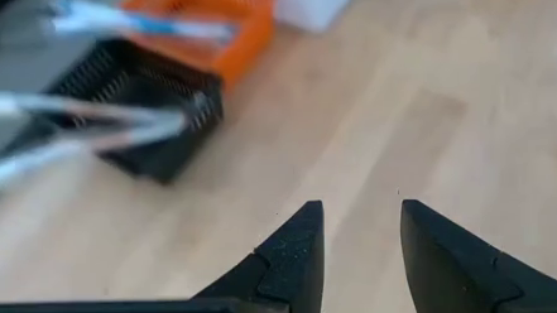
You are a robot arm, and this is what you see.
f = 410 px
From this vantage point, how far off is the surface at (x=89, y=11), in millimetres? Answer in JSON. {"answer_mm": 410}
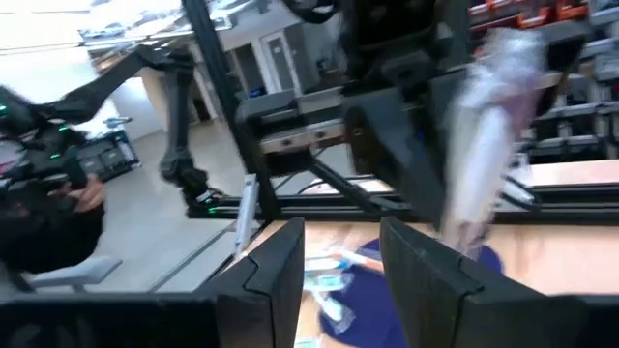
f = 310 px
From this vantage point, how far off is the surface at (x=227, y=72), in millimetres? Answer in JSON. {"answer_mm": 542}
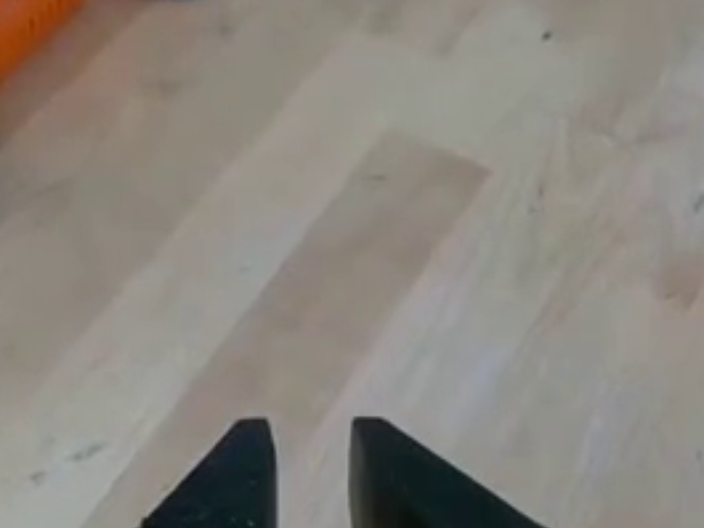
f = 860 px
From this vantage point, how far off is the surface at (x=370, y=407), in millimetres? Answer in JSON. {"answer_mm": 308}
